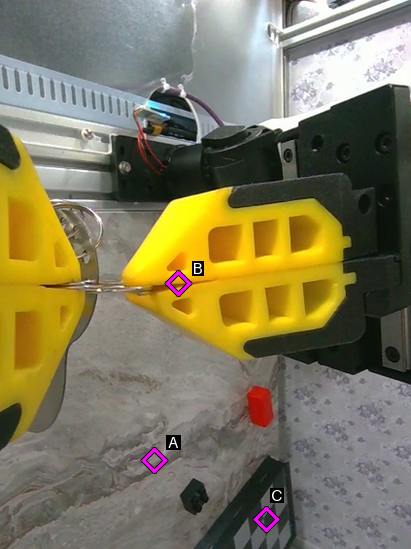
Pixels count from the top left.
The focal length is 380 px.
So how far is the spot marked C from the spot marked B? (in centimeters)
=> Close to 68.4 centimeters.
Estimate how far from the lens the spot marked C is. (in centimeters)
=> Roughly 63.6 centimeters from the viewpoint.
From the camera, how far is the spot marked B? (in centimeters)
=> Roughly 10.5 centimeters from the viewpoint.
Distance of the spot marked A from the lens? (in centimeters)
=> That's 47.8 centimeters.
